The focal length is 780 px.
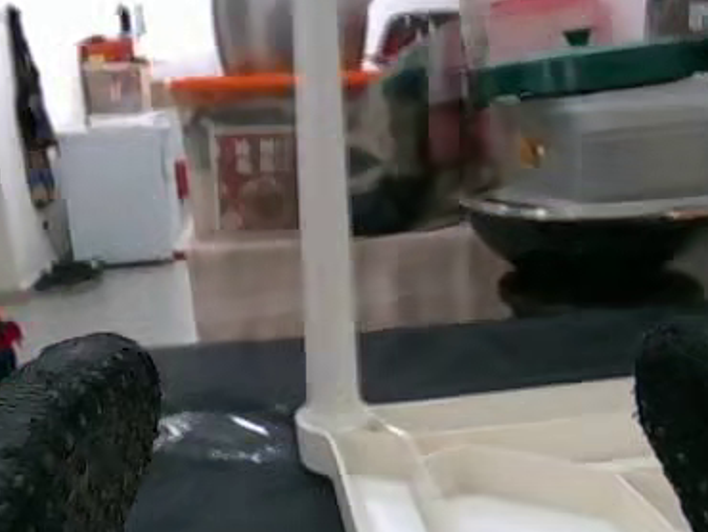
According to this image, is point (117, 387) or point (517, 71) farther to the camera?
point (517, 71)

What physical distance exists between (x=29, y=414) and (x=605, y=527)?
0.421 meters

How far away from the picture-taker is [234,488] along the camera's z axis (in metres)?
0.483

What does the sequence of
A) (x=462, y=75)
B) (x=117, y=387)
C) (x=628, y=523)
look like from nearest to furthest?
1. (x=117, y=387)
2. (x=628, y=523)
3. (x=462, y=75)

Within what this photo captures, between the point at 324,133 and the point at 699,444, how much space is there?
0.402 meters

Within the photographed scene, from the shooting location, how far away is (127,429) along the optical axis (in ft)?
0.293

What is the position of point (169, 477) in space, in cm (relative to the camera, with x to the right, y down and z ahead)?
(-11.9, 13.7, 49.8)

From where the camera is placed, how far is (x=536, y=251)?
97.2cm

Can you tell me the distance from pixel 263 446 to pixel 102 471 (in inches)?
18.39

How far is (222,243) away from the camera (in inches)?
46.83

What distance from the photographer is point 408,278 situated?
1223 mm

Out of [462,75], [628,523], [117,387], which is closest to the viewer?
[117,387]

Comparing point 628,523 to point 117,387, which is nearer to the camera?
point 117,387

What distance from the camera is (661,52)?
92.0cm

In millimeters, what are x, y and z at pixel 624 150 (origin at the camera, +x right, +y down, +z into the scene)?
(319, -136, 917)

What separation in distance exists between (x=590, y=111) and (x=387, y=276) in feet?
1.418

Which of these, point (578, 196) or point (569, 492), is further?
point (578, 196)

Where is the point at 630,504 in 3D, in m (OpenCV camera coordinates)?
(0.157, 0.135, 0.436)

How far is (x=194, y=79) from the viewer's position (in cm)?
115.6

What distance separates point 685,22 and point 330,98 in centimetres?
74.7

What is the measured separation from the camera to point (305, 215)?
48.0 centimetres

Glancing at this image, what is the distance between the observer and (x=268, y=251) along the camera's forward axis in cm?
118.7

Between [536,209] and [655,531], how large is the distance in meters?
0.577
